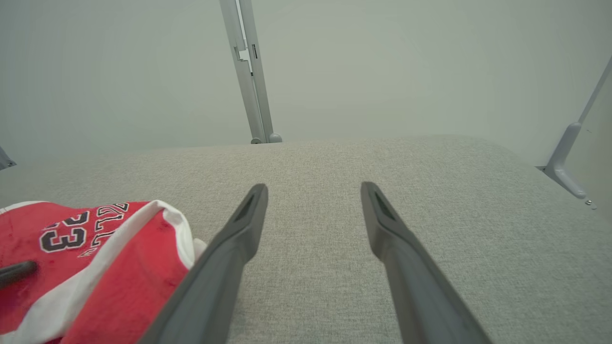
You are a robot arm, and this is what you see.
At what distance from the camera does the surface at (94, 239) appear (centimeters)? About 19 centimeters.
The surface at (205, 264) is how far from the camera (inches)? About 3 inches.
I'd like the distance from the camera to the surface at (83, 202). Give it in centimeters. About 31 centimeters.
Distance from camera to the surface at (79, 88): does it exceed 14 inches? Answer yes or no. Yes.
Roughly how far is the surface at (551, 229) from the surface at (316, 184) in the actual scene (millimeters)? About 248 millimeters.
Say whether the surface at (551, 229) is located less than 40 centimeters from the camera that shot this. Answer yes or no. Yes.
